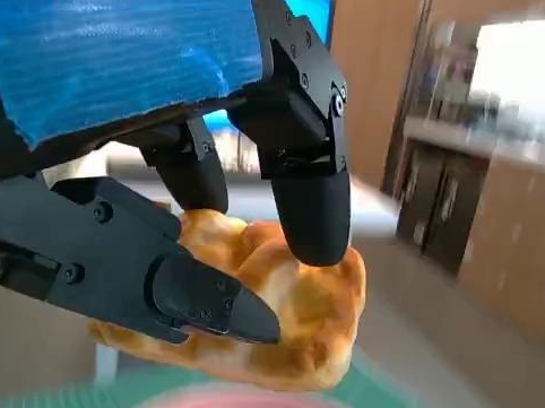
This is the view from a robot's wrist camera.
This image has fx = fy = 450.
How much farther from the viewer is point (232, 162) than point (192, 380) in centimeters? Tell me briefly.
Approximately 75.1 centimeters.

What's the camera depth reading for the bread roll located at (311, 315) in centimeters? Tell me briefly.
The depth is 18.0 centimeters.

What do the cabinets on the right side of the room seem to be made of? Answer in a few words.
Wood or wood-look panels

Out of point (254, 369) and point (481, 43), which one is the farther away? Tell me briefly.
Point (481, 43) is more distant.

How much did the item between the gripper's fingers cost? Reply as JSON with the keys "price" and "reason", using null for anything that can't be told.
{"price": null, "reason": "The photo doesn't show what it cost."}

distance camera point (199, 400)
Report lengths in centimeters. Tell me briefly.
Maybe 27.2 centimeters.

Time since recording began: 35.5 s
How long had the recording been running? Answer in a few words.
35.5 s

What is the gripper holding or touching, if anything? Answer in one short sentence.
The gripper is holding a golden-brown item that looks like bread.

